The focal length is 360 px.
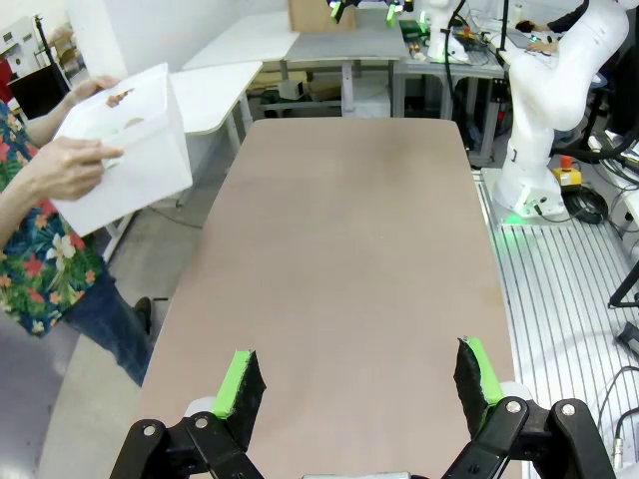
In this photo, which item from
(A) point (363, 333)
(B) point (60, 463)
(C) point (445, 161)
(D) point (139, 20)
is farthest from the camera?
(D) point (139, 20)

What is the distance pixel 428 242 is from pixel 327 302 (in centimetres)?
23.2

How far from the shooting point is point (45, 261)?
584 millimetres

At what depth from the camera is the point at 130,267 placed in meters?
1.969

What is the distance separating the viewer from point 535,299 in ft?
2.376

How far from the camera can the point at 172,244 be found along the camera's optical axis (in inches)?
81.01

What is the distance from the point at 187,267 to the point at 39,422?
162.0 cm

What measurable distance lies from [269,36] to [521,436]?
2564mm

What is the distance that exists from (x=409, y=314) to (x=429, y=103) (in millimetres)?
2359

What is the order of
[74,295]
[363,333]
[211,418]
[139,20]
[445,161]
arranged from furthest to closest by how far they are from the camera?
[139,20] → [445,161] → [74,295] → [363,333] → [211,418]

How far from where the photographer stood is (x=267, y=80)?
87.58 inches

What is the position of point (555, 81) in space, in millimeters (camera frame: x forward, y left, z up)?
(607, -503, 359)

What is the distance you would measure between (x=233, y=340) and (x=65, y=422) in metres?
1.538

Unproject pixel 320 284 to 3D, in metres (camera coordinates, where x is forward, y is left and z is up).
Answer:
(0.644, 0.002, -0.066)

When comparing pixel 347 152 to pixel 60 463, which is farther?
pixel 60 463

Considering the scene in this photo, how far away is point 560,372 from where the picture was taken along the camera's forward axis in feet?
1.975

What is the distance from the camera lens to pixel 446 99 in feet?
6.310

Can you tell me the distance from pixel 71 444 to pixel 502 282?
1.905 meters

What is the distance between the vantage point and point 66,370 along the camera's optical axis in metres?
1.532

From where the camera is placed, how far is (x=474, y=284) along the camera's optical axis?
0.609m

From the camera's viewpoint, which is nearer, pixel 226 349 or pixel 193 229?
pixel 226 349

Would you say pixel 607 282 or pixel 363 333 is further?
pixel 607 282

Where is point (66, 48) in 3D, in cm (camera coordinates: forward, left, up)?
(185.8, 184.9, 144.5)
